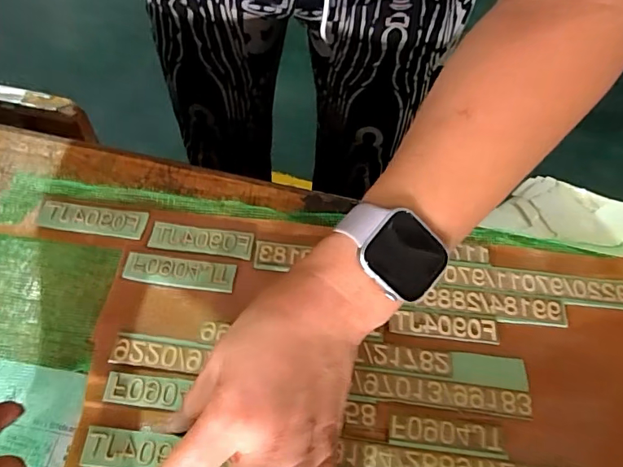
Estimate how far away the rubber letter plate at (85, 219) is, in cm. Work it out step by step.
Endpoints: (38, 212), (145, 227)
Real size ≈ 7.6 cm
Size in the image = √((145 - 38)² + (227 - 212)²) = 108 px
Focal length ≈ 470 px
Distance = focal length · real size / size in the image = 470 · 7.6 / 108 = 33.1 cm
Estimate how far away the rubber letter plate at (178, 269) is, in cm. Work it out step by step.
Endpoints: (122, 266), (234, 281)
Real size ≈ 7.5 cm
Size in the image = √((234 - 122)² + (281 - 266)²) = 113 px
Distance = focal length · real size / size in the image = 470 · 7.5 / 113 = 31.2 cm
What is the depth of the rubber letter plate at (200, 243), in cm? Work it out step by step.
Endpoints: (150, 234), (252, 247)
Real size ≈ 7.1 cm
Size in the image = √((252 - 150)² + (247 - 234)²) = 103 px
Distance = focal length · real size / size in the image = 470 · 7.1 / 103 = 32.4 cm
